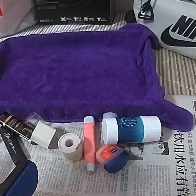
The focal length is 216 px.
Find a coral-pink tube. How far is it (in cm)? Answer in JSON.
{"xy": [89, 142], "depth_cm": 29.2}
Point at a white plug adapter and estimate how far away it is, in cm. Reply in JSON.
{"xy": [43, 133], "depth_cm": 27.9}
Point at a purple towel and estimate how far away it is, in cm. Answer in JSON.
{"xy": [69, 75], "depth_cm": 39.2}
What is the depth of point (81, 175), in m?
0.268
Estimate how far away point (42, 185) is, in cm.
25.1
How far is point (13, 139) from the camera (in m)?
0.289
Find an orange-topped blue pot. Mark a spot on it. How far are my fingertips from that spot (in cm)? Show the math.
Where the fingertips would meet: pixel (131, 159), depth ≈ 12.9 cm
Orange-topped blue pot: pixel (113, 157), depth ≈ 26.6 cm
Forward = object depth - fingertip depth = 26.6 - 12.9 = 13.7 cm
Right of the fingertips ≈ -2.3 cm
Down from the fingertips ≈ 3.6 cm
Total distance = sqrt(forward^2 + right^2 + down^2) = sqrt(13.7^2 + (-2.3)^2 + 3.6^2) = 14.4 cm
